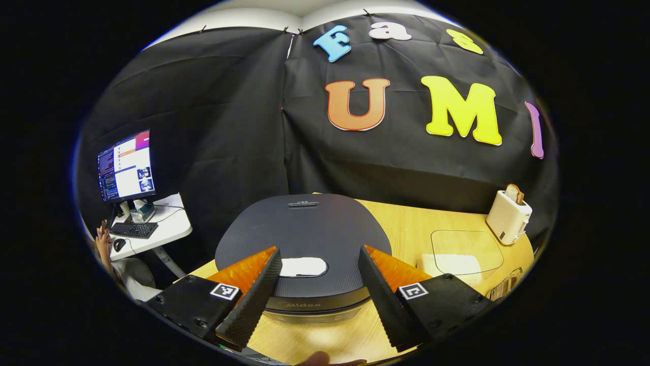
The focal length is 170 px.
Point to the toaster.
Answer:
(508, 216)

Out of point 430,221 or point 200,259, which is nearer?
point 430,221

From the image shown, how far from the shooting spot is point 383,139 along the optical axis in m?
0.576

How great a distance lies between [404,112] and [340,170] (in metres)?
0.395

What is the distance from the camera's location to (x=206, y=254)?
0.720 meters

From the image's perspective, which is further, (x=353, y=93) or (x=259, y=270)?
(x=353, y=93)

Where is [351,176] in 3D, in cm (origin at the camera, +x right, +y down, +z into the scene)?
(12.1, -3.8, 69.2)

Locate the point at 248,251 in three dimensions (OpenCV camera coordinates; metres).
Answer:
(-0.077, 0.078, 0.139)

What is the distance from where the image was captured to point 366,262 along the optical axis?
11.3 centimetres

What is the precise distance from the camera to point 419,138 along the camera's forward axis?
49.5cm

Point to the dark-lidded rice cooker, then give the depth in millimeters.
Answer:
(304, 239), 162 millimeters

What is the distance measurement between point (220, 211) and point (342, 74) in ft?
3.340

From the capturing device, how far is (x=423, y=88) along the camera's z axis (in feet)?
1.342

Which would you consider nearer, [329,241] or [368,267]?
[368,267]

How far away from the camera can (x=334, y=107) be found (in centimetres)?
65.6

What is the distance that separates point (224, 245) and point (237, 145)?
2.374 feet

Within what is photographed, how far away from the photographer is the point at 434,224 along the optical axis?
0.441 m

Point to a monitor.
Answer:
(126, 168)

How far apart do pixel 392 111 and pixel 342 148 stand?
280 mm

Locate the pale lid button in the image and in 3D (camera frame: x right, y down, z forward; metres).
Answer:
[303, 266], at (-0.018, 0.084, 0.127)

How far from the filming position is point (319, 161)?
0.763m
